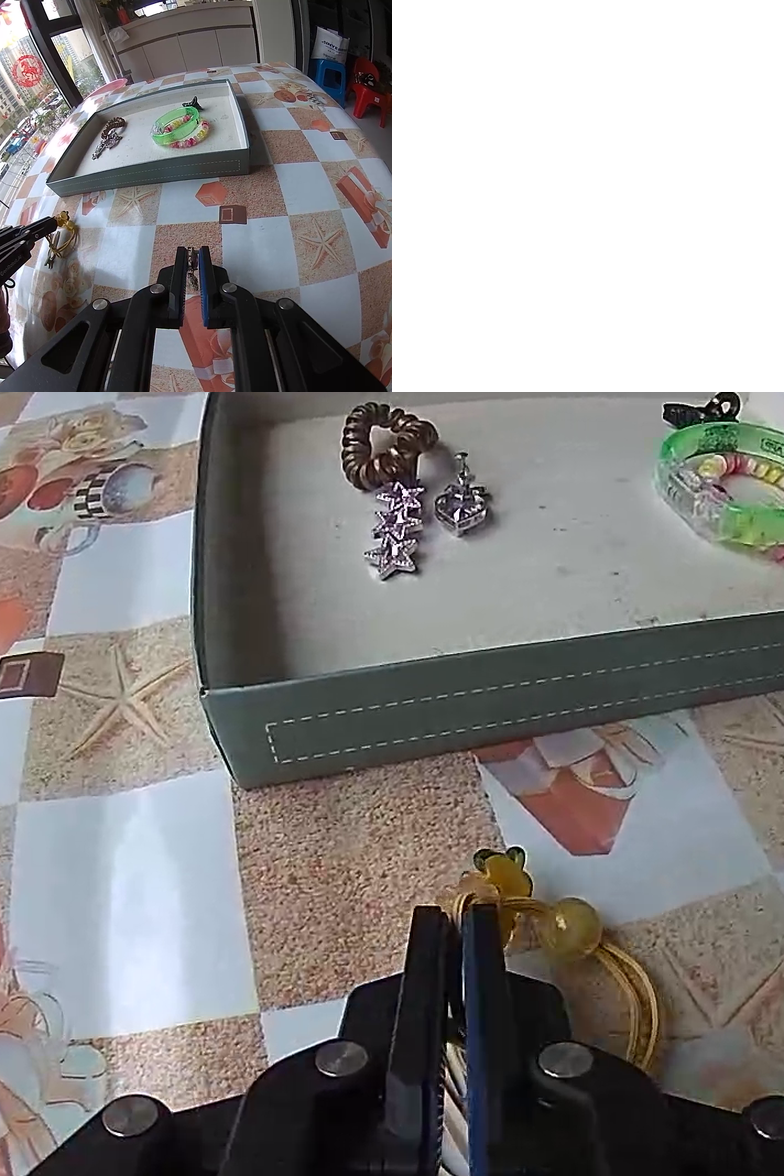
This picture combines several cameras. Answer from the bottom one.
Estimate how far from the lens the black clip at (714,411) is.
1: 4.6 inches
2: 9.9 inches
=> 2
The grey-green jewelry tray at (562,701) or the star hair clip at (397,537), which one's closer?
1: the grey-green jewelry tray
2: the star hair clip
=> 1
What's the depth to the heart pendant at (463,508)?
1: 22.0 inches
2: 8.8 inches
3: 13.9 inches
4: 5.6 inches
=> 2
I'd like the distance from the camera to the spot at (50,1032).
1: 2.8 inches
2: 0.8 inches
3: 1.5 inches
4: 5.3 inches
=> 4
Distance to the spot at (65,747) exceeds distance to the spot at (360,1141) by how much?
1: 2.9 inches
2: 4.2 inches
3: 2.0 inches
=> 2
